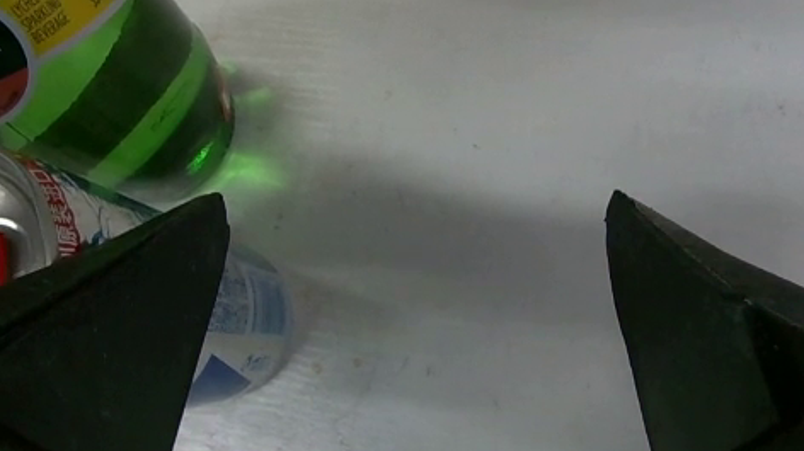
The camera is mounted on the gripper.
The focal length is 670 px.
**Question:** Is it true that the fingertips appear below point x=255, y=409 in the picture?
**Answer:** no

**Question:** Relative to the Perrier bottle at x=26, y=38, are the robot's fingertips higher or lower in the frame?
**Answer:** lower

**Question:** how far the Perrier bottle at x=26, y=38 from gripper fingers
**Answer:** 3.5 inches

